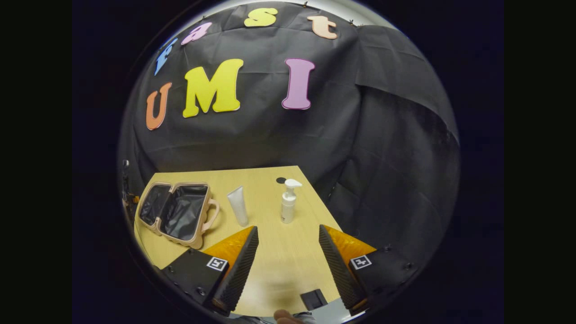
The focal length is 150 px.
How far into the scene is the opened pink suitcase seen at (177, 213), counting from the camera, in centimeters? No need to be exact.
The depth is 45 cm.

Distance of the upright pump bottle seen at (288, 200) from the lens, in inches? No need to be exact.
Its depth is about 18 in.

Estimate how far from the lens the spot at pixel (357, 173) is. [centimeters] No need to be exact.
Estimated at 95 cm.

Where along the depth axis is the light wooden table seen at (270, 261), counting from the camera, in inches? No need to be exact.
Around 15 in.

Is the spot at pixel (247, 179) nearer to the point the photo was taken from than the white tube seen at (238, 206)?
No

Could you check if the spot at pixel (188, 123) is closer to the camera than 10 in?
No

